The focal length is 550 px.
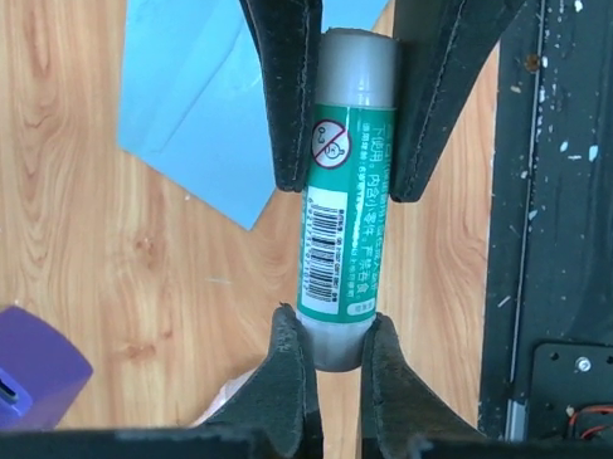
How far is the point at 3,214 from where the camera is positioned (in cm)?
48.1

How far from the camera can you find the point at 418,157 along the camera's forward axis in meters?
0.110

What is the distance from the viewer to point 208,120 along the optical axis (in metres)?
0.434

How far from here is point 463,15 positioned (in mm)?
86

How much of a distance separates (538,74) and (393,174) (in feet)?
1.062

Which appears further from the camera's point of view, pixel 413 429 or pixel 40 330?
pixel 40 330

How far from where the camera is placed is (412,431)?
0.073 m

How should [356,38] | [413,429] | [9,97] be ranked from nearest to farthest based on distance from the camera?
[413,429] → [356,38] → [9,97]

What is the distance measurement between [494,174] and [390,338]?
12.44 inches

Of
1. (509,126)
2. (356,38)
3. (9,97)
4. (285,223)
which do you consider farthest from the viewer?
(9,97)

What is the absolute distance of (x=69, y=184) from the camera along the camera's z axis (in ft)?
1.529

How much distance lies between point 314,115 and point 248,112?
325 millimetres

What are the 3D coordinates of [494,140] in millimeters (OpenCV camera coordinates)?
(138, -66, 394)

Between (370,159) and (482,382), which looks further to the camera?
(482,382)

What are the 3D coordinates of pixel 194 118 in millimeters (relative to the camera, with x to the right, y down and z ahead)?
(-86, -86, 436)

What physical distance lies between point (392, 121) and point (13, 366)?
1.371ft

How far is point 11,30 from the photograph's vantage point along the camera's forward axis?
0.463 m

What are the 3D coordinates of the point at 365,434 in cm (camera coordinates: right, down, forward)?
(0.8, 2.8, 7.1)

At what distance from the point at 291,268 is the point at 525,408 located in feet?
0.700

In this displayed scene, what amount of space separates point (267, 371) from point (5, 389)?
410 mm

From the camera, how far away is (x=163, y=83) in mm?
440

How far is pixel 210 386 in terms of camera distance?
0.458 metres

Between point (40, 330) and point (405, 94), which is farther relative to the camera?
point (40, 330)
